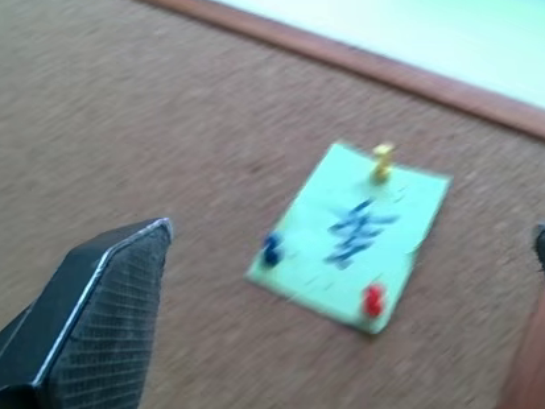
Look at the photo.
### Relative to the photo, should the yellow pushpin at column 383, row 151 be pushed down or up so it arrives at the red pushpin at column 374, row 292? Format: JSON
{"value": "down"}

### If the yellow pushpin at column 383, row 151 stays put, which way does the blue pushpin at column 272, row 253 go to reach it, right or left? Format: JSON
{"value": "right"}

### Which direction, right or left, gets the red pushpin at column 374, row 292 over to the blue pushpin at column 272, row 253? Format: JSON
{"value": "left"}

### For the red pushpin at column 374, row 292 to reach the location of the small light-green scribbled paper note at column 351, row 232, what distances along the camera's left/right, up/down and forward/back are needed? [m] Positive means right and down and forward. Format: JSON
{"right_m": -0.005, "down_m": -0.019, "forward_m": 0.018}

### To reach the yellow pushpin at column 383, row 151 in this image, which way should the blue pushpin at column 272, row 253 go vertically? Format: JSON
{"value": "up"}

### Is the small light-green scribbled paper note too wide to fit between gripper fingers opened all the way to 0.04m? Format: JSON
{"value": true}

